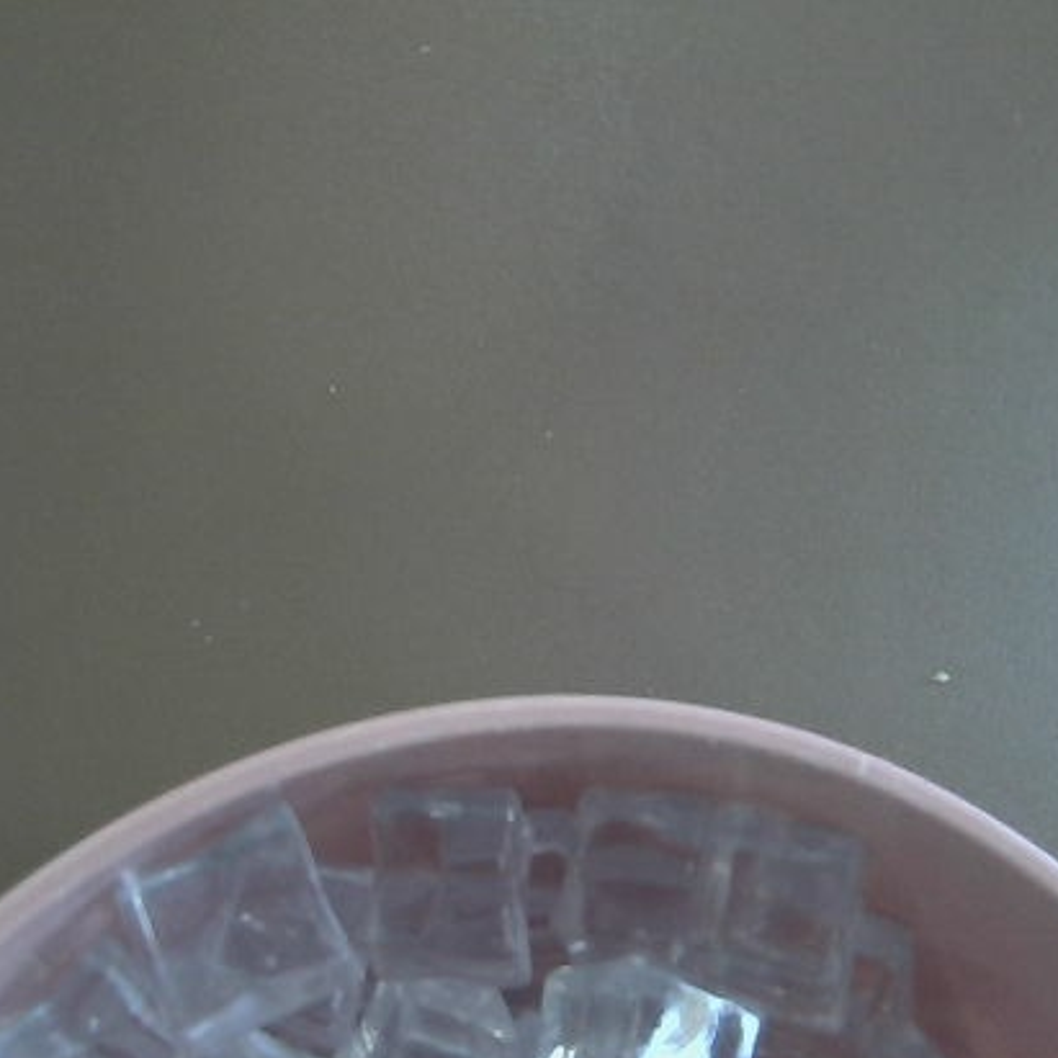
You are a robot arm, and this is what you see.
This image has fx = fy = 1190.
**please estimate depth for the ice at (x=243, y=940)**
Estimated at 6.0 inches.

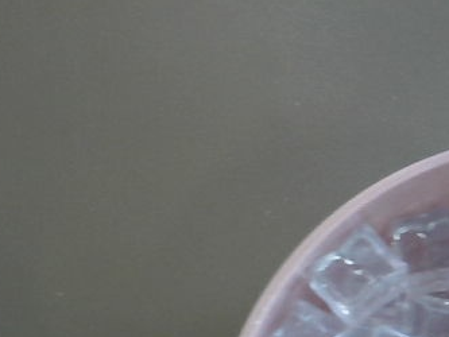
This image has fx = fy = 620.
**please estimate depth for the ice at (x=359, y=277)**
Estimated at 8.1 inches.

